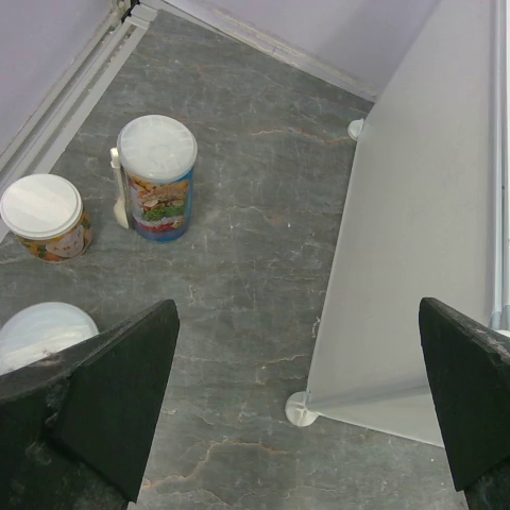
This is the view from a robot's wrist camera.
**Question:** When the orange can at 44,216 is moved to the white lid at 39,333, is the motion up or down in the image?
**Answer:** Down.

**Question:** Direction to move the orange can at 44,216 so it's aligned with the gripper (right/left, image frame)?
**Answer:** Right.

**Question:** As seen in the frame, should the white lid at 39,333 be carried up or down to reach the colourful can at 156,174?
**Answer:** Up.

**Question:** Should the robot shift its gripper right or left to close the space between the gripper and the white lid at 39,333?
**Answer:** Left.

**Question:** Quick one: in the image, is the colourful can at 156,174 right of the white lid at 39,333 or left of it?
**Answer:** Right.

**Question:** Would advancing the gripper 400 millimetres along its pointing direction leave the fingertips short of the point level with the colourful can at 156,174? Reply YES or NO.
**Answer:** NO.

